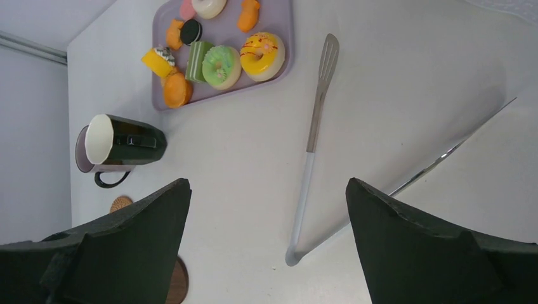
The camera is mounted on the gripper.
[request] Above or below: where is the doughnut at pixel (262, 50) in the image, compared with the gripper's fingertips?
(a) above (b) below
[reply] (a)
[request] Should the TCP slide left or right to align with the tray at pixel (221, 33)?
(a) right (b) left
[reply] (b)
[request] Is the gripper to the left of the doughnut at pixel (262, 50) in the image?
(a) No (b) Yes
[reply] (a)
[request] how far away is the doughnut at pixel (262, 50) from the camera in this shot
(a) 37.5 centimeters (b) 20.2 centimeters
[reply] (a)
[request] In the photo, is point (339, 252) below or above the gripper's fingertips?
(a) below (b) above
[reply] (a)
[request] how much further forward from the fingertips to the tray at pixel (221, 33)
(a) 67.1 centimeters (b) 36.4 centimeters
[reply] (b)
